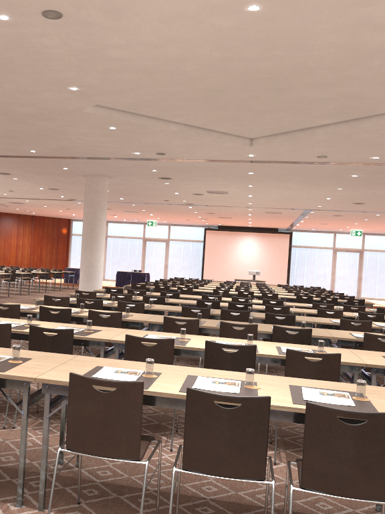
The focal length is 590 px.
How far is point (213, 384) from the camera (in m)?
3.79
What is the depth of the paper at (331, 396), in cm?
363.8
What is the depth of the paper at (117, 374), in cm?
394.0
